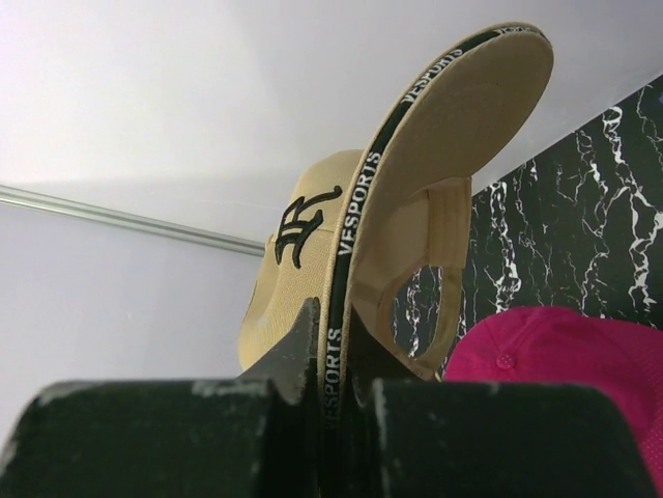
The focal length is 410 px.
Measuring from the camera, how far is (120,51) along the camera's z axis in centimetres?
52.0

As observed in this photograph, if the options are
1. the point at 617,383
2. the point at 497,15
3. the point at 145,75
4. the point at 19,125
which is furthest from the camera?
the point at 19,125

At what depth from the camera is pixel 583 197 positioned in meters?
0.567

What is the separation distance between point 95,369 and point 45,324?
142 mm

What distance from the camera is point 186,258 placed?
3.282ft

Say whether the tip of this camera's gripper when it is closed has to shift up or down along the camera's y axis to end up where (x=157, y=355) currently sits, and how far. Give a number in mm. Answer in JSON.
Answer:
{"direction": "down", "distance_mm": 210}

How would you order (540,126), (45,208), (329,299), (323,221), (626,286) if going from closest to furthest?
(329,299) → (323,221) → (626,286) → (540,126) → (45,208)

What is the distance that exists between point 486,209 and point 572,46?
319mm

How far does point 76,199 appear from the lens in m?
0.912

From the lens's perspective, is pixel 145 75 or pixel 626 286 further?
pixel 145 75

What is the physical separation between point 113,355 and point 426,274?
0.704 metres

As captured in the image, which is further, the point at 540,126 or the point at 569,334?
the point at 540,126

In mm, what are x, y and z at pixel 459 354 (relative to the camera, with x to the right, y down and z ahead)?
(120, 98, 392)

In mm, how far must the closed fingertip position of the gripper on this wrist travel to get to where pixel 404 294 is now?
825

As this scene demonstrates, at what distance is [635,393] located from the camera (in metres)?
0.344

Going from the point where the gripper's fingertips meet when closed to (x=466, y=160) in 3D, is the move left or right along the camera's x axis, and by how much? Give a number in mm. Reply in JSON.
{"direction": "right", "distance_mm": 54}

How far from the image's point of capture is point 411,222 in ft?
0.545

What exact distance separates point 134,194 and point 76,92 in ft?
0.987

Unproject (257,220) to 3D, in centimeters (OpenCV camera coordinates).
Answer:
(-18.2, -7.7, 94.5)

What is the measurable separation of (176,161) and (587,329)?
685mm

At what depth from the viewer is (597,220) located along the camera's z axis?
54.0 centimetres

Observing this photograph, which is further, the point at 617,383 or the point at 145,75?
the point at 145,75

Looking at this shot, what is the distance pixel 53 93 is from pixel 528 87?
69.5 centimetres

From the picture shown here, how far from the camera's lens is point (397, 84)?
549 mm

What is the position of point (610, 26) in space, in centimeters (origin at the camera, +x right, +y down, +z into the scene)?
(31.0, -25.5, 45.2)

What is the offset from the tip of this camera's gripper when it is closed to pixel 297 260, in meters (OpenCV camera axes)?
(-0.014, -0.016, 0.026)

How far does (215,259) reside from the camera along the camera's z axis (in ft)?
3.371
